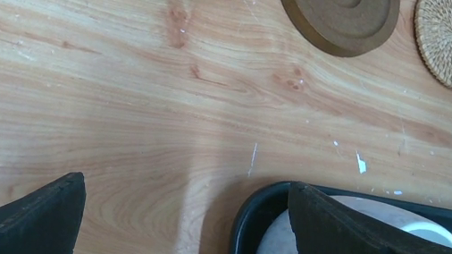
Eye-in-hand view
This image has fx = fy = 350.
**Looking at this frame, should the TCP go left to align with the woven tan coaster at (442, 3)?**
No

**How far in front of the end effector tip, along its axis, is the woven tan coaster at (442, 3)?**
About 21.3 cm along the axis.

